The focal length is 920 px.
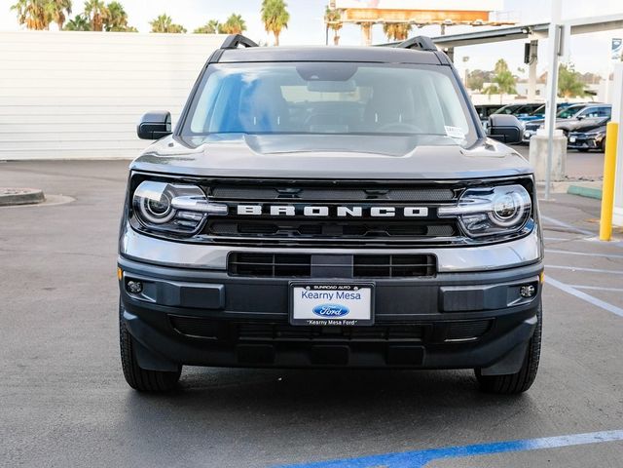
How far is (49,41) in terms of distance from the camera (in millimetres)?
26719

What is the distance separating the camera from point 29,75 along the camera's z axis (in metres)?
26.8

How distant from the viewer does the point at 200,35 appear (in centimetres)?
2697

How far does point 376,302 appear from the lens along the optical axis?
12.3ft

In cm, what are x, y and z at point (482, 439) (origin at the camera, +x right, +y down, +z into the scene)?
(74, 89, 397)

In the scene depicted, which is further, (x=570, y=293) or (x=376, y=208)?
(x=570, y=293)

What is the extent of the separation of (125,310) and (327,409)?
106 centimetres

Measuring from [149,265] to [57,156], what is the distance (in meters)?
24.2

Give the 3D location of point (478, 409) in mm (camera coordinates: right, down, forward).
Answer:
(799, 836, 4383)

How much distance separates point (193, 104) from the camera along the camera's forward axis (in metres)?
5.19

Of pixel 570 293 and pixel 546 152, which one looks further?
pixel 546 152

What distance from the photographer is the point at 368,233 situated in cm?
384

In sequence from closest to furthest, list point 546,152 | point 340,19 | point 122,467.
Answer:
point 122,467
point 546,152
point 340,19

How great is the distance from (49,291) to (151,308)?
141 inches

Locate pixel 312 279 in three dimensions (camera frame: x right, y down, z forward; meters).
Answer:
(0.01, 0.19, 3.75)

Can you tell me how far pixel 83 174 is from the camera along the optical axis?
818 inches

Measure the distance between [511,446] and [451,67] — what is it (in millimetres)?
2466

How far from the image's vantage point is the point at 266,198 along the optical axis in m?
3.82

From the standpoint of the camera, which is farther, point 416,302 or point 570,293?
point 570,293

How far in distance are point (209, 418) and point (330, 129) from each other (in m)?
1.73

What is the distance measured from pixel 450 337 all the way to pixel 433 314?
0.17m

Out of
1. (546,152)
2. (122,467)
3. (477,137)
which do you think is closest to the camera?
(122,467)

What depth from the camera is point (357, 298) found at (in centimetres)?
373
